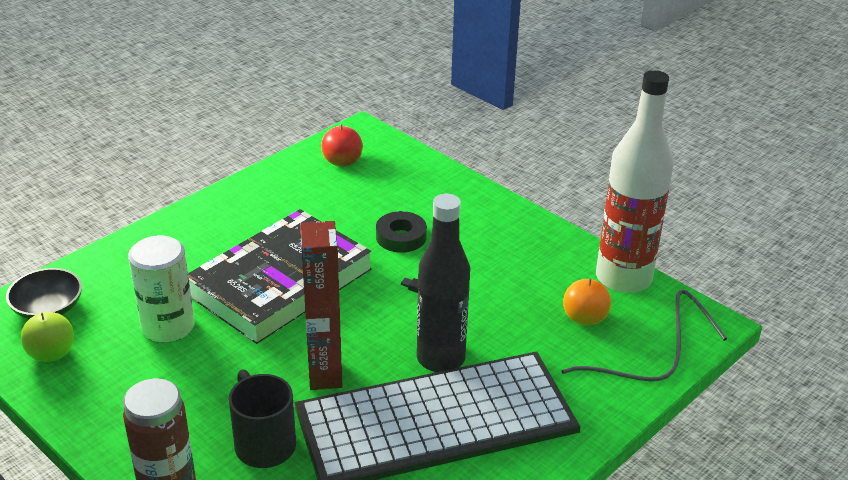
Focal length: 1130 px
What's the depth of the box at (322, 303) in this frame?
4.1 feet
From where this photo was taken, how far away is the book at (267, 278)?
4.7 feet
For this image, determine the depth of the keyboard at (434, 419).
4.2 feet
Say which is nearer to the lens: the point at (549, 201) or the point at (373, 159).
The point at (373, 159)
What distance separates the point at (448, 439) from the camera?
4.1 feet
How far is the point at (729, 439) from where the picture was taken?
7.1 feet
